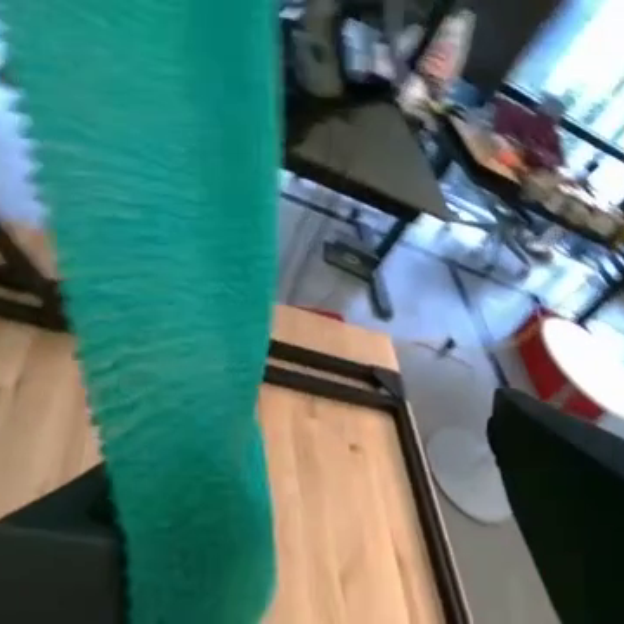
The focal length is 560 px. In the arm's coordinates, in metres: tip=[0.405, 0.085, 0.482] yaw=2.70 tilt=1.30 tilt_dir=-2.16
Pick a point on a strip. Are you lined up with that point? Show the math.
Strip: pixel (169, 260)
Going straight down, the gripper lands: below the picture
Gap right in the picture ≈ -0.047 m
Gap up in the picture ≈ -0.020 m (measured parallel to the ground, though from here the point appears above the landing spot)
Picture right, in the arm's axes = (cos(yaw), sin(yaw)) = (cos(2.70), sin(2.70)) = (-0.904, 0.427)
Picture up, in the arm's axes = (-sin(yaw), cos(yaw)) = (-0.427, -0.904)
Move = gap right × picture right + gap up × picture up = -0.047 × (-0.904, 0.427) + (-0.020) × (-0.427, -0.904) = (0.051, -0.002) m
Goal = tip + move = (0.405, 0.085) + (0.051, -0.002) = (0.456, 0.083) m
Length of the move = √(0.051² + (-0.002)²) = 0.051 m
Lined up (within 0.02 m)? 0.051 ≥ 0.02, so no
